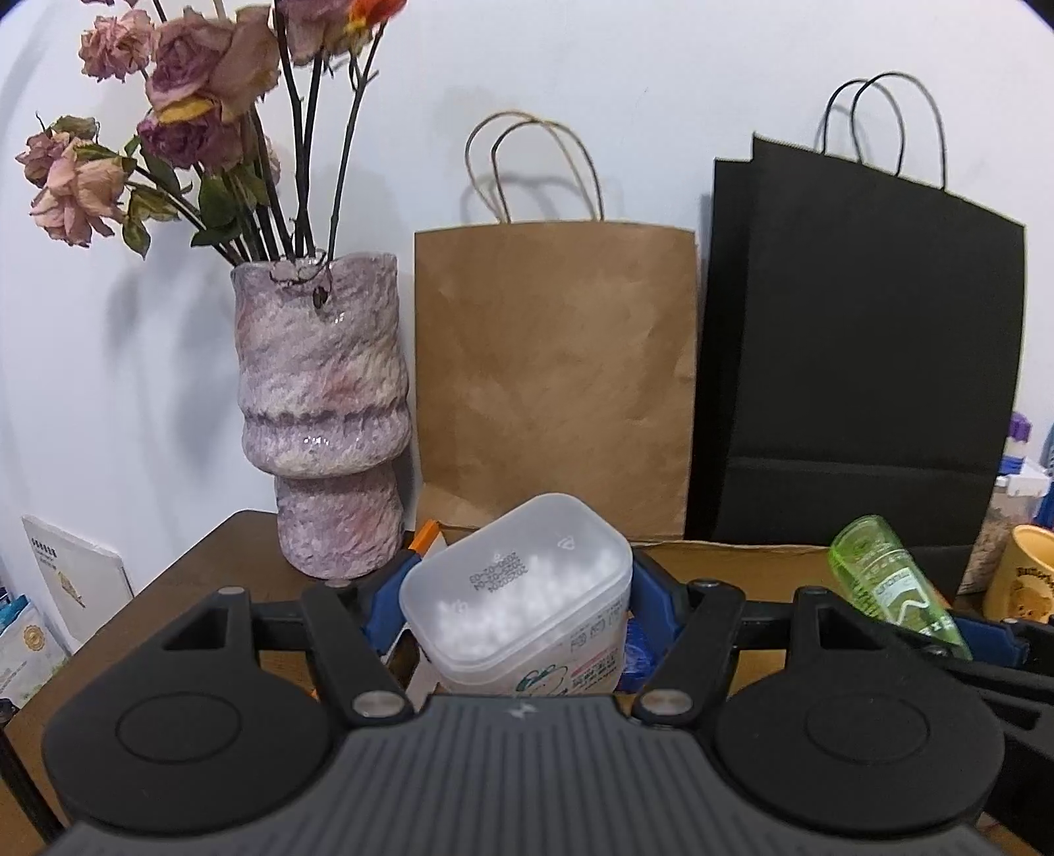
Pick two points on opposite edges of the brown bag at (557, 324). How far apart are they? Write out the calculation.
True size ≈ 20.2 cm
Endpoints: (416, 320), (695, 328)
Size in the image = √((695 − 416)² + (328 − 320)²) = 279 px
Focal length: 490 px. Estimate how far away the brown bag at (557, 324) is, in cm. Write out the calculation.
Depth = focal length × true size ÷ size in the image = 490 × 20.2 ÷ 279 = 35.5 cm
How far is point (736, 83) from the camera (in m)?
0.294
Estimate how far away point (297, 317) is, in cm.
27.5
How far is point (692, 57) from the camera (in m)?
0.292
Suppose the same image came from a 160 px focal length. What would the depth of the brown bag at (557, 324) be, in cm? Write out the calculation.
Depth = focal length × true size ÷ size in the image = 160 × 20.2 ÷ 279 = 11.6 cm
